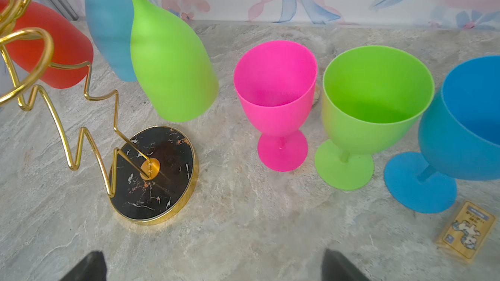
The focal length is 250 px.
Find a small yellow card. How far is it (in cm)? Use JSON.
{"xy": [468, 230], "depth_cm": 27.1}
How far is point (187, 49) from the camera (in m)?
0.244
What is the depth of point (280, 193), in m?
0.356
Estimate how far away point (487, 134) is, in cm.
24.2
